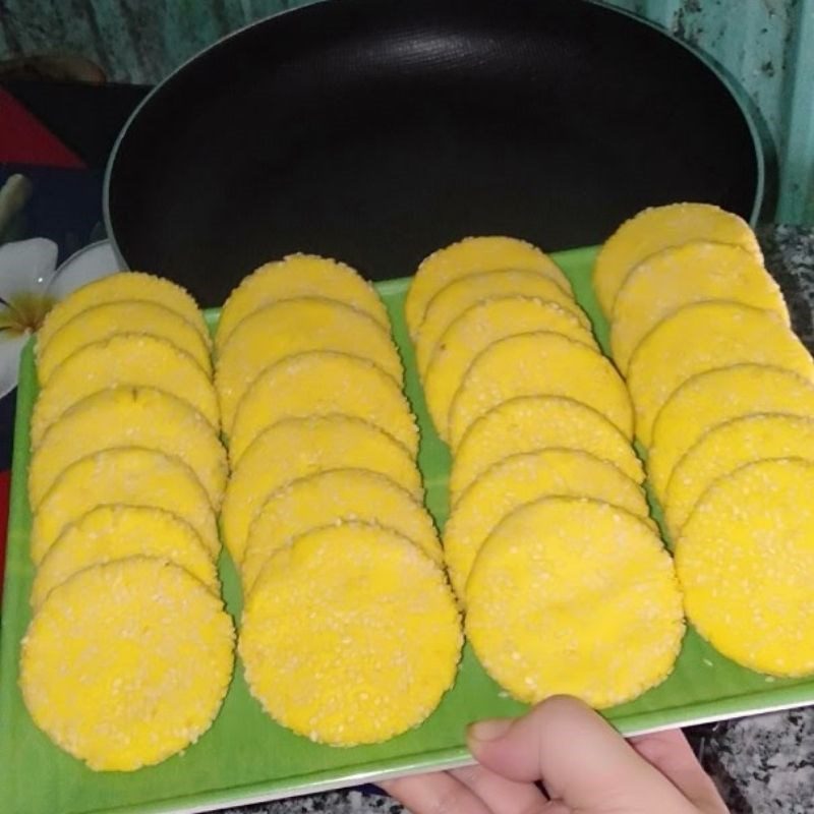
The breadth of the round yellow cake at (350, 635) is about 0.067 meters.
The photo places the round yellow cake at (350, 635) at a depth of 0.525 meters.
